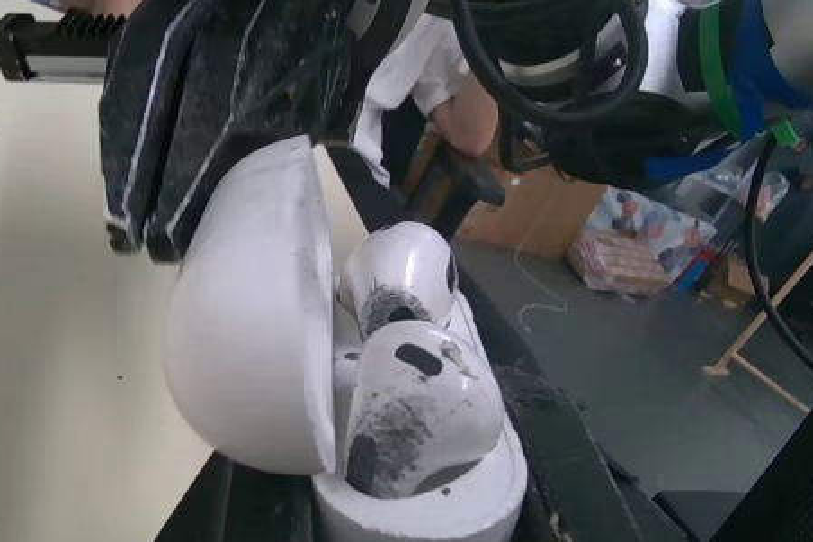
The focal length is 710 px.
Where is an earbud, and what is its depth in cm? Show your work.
Location: (427, 411)
Endpoints: (424, 321), (424, 488)
Size in pixels = 488 - 321 = 167 px
Physical size ≈ 1.6 cm
Depth = focal length * physical size / size in pixels = 710 * 1.6 / 167 = 6.8 cm
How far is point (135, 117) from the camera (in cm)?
8.1
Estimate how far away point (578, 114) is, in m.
0.24
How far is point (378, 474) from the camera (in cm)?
6.3
